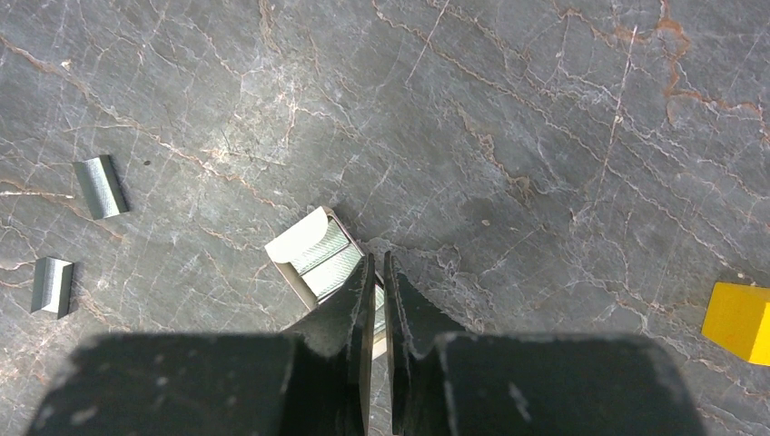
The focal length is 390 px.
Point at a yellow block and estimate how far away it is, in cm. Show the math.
Location: (736, 324)
Edge pixels: (735, 353), (743, 285)
Span in the image = √((743 - 735)² + (353 - 285)²) = 68 px
True span ≈ 2.8 cm
Distance from the camera = focal length · true span / span in the image = 390 · 2.8 / 68 = 16.1 cm
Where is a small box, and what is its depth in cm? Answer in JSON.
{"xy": [313, 252], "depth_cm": 16.2}
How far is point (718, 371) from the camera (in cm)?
17.8
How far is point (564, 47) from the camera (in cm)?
15.7
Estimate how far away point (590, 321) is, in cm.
17.6
